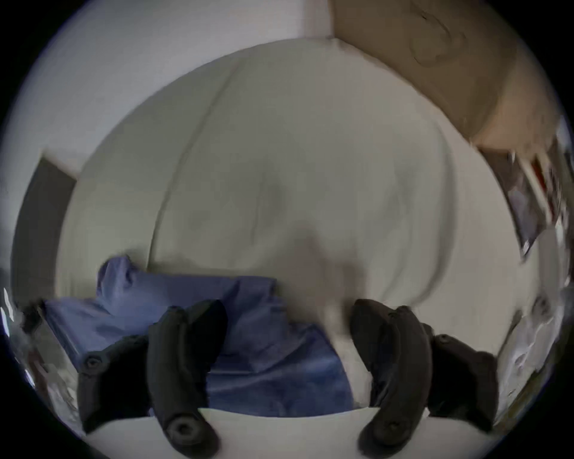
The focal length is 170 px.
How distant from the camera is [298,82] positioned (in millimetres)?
155

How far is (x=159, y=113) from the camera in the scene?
0.185m

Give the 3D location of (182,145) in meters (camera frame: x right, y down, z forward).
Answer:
(-0.109, -0.088, 0.141)

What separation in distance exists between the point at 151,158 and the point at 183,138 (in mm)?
48

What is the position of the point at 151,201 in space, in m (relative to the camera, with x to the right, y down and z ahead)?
(-0.129, -0.027, 0.127)

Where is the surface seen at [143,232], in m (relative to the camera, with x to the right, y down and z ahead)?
(-0.133, 0.002, 0.120)

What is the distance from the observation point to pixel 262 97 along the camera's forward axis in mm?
151

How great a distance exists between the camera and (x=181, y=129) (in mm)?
149

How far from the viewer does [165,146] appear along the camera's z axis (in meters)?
0.145

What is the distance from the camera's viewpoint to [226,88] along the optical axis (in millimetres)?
162

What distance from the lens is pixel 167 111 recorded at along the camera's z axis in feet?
0.584

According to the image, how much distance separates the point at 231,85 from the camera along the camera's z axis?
163 millimetres

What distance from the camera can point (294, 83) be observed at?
0.509 feet
